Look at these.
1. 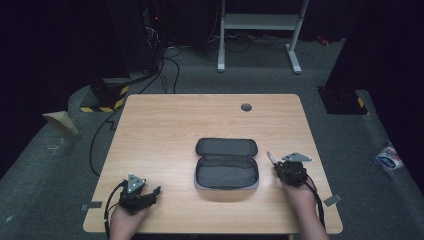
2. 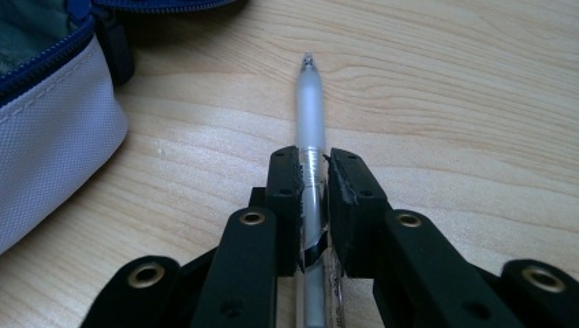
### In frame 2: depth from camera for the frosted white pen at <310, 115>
10.9 cm

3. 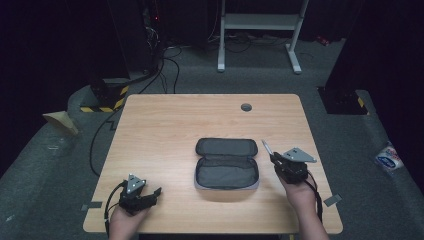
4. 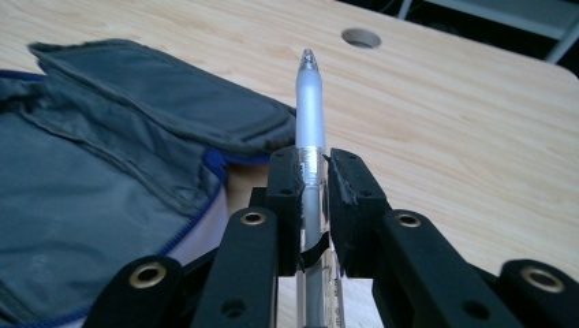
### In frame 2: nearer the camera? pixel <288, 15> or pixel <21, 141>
pixel <21, 141>

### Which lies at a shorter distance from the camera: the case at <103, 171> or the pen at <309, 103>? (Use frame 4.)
the pen

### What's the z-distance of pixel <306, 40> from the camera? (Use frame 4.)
34.7 cm

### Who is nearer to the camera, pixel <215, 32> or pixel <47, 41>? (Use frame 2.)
pixel <47, 41>

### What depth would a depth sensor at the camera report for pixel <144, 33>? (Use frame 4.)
32.7 cm

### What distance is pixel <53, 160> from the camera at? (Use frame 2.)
9.1 cm

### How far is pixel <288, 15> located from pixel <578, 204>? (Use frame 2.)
15.6 cm

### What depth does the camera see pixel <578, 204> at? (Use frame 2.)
11.7 cm

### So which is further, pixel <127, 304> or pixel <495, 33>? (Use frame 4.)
pixel <495, 33>

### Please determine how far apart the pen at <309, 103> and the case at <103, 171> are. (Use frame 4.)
15.9 cm

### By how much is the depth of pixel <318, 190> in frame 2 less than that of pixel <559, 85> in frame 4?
23.7 cm

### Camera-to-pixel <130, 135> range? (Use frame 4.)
20.3 cm

